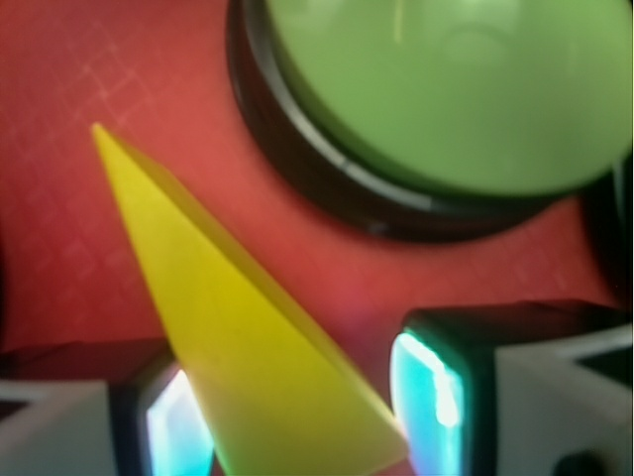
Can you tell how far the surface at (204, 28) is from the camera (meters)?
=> About 0.073 metres.
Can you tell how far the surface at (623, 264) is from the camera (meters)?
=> About 0.070 metres.
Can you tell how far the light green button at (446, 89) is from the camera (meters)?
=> About 0.046 metres.
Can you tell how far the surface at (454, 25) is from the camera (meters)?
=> About 0.045 metres.
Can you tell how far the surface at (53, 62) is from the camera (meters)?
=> About 0.072 metres.
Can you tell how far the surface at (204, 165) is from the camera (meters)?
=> About 0.075 metres.
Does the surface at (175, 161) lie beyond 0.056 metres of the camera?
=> Yes.
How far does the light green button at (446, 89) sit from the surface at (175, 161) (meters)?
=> About 0.057 metres.
